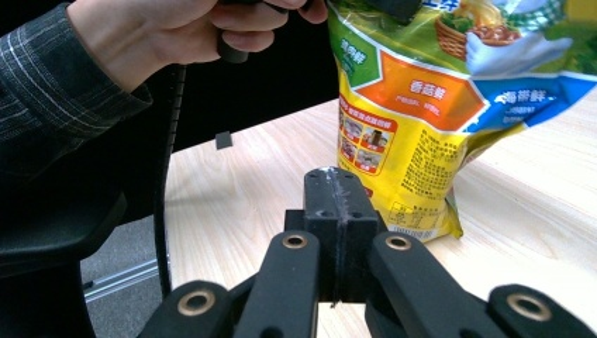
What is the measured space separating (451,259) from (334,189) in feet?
0.516

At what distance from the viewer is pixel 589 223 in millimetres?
214

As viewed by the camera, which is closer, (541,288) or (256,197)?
(541,288)

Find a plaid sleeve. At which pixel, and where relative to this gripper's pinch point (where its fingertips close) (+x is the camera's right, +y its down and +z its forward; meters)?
[49, 99], offset (-0.184, -0.056, 0.103)

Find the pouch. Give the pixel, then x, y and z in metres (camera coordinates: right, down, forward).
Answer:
[424,134], at (0.066, -0.018, 0.160)

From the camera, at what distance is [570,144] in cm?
29.1

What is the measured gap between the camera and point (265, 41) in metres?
0.217

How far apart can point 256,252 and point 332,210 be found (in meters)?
0.175

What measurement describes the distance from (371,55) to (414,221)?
99 millimetres

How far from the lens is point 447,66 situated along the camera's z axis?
0.142 m

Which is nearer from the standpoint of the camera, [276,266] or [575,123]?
[276,266]

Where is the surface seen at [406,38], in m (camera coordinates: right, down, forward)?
(0.053, -0.063, 0.148)

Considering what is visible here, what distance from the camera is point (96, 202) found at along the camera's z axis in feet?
0.857

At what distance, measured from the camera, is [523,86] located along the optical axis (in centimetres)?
13.5

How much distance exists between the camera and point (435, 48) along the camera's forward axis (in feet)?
0.468

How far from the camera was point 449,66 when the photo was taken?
0.463ft

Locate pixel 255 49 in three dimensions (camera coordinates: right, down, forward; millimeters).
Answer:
(-31, -86, 221)

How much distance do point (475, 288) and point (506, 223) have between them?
67mm
